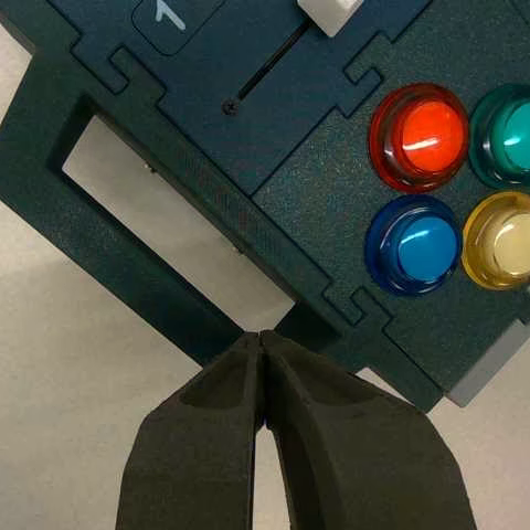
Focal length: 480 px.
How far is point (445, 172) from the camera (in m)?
0.148
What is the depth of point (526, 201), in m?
0.158
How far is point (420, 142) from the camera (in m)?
0.144
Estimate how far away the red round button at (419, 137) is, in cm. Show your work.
Real size ~ 3.3 cm
Endpoints: (419, 84), (419, 192)
Size in pixels = 192 - 84 = 108 px
Depth = focal length * real size / size in pixels = 480 * 3.3 / 108 = 14.7 cm
